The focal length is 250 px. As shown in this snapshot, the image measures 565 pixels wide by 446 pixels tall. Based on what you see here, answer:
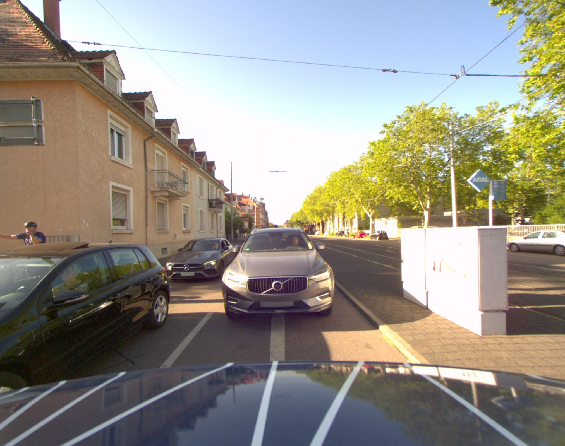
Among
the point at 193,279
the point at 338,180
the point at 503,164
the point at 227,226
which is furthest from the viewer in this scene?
the point at 338,180

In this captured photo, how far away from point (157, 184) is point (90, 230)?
6.67 meters

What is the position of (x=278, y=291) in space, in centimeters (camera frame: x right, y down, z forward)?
(-7, 104, 379)

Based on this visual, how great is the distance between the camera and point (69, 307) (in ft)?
9.28

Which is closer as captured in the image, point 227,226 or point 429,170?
point 429,170

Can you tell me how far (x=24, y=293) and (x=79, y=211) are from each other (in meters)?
7.43

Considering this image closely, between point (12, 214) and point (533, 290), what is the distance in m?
16.2

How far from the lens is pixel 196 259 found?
27.7 feet

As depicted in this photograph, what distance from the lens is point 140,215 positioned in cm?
1327

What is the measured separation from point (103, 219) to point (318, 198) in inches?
2836

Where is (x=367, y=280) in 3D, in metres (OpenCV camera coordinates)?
(2.58, 1.76, 7.77)

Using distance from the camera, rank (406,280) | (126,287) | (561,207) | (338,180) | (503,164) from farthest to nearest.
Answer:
(338,180), (503,164), (561,207), (406,280), (126,287)

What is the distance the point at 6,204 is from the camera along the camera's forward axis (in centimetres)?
891

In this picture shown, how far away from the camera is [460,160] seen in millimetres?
27600

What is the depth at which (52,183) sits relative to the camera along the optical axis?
29.6 ft

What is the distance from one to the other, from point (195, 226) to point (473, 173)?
28.4 m

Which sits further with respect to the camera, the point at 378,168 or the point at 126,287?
the point at 378,168

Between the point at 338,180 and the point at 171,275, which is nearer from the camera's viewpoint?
the point at 171,275

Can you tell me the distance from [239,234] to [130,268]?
142 ft

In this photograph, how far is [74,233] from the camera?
8.98 metres

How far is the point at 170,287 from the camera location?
26.1 ft

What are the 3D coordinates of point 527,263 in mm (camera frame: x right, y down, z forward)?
(10348, 1729, 10983)

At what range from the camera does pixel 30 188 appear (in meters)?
9.02
